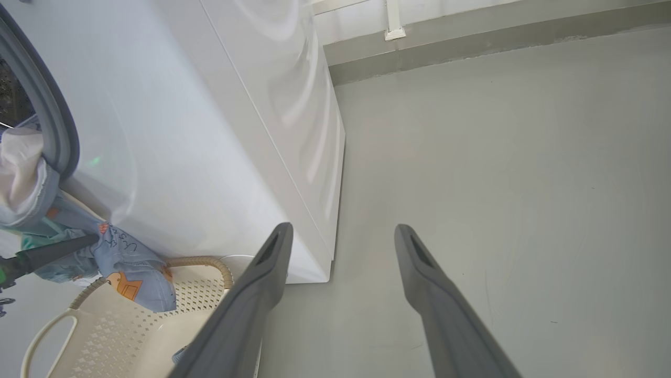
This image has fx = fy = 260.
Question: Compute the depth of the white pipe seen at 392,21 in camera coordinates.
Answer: 82.9 centimeters

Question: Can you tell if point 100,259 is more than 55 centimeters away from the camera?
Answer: no

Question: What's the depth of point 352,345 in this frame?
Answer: 35.2 centimeters

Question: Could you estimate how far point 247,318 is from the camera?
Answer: 6.5 centimeters

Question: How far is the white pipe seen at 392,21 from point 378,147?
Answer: 49.6 centimeters

